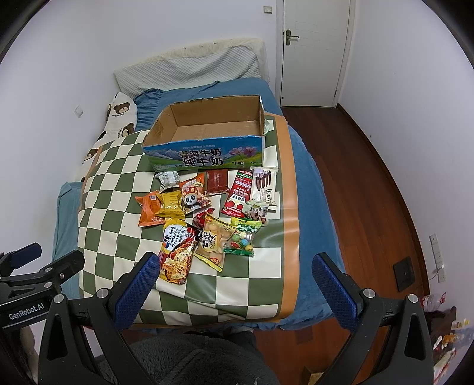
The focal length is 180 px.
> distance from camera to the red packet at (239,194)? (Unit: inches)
18.4 inches
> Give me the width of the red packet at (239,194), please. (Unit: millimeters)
52 millimeters
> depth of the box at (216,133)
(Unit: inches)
23.8 inches
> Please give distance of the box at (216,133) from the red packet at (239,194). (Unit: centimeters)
26.9 centimeters
